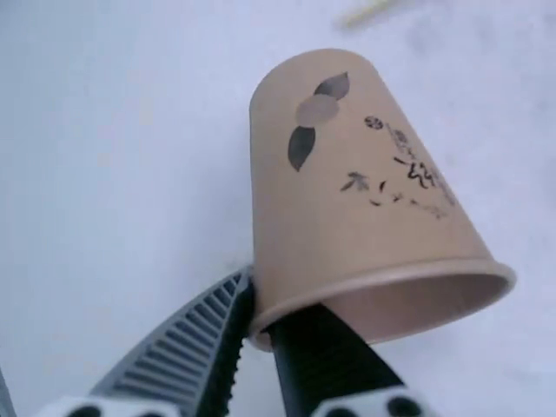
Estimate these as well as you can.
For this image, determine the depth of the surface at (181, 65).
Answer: Close to 199 millimetres.
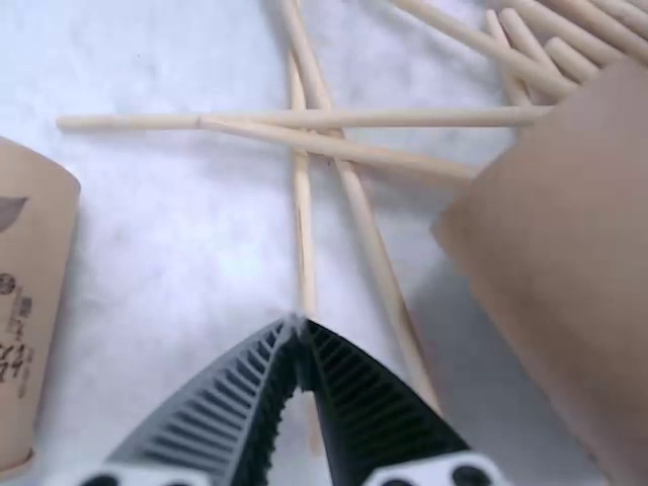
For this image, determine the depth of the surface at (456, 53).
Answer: Close to 134 millimetres.
